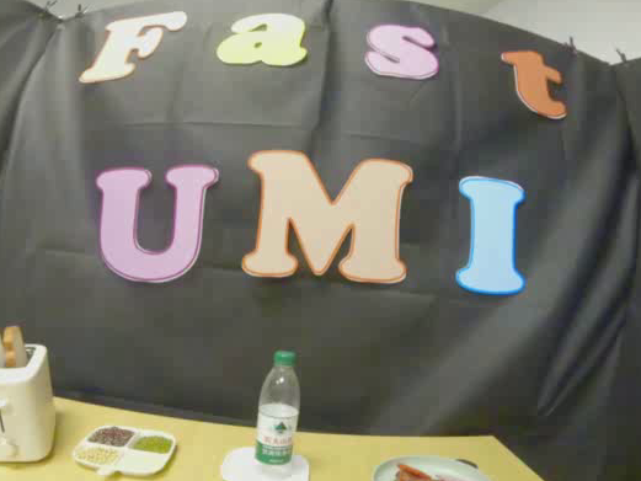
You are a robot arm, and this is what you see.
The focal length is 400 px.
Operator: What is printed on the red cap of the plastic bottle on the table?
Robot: The bottle's cap is green, not red.
Operator: The toaster at (7, 401) vs pixel (21, 358): is the first one farther from the camera?
Robot: No
Operator: Is the distance from the camera to pixel (169, 410) smaller than the distance from the camera to the white coaster at (258, 477)?
Robot: No
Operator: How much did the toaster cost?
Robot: Can't tell from the photo.
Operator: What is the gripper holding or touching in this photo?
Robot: No gripper is visible, and nothing is seen being held or touched.
